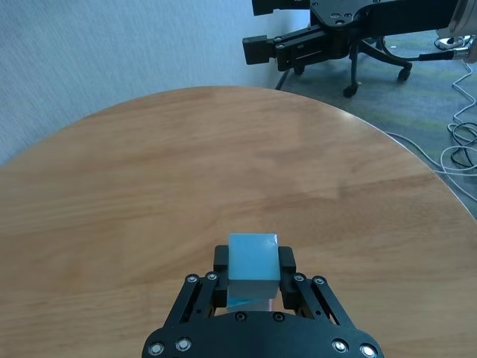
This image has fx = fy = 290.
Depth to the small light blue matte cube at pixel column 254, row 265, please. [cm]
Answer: 16.6 centimeters.
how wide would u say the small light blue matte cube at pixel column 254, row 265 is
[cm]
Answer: 2.8 centimeters.
